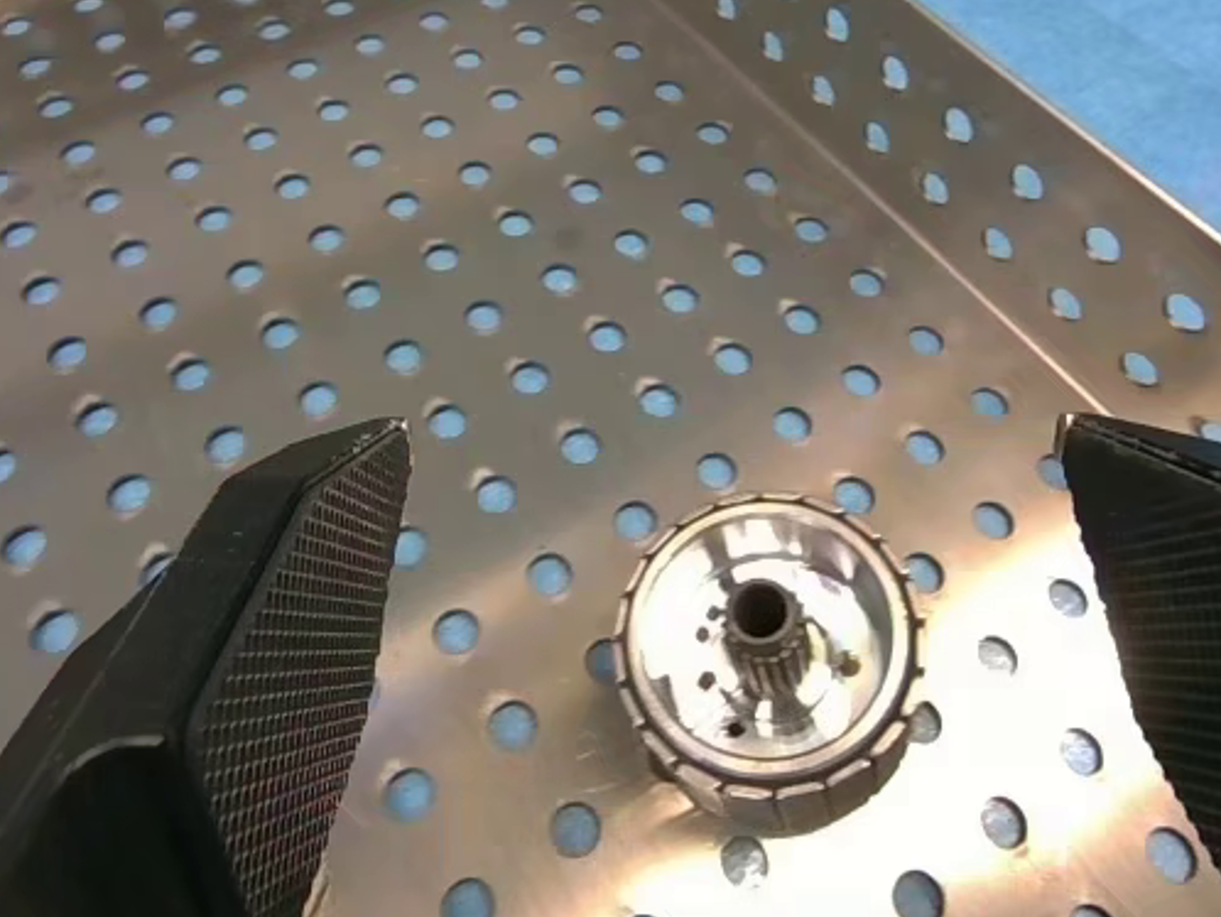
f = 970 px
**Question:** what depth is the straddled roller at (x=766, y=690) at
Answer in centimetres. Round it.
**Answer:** about 14 cm

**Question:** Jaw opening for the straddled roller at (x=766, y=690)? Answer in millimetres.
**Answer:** about 43 mm

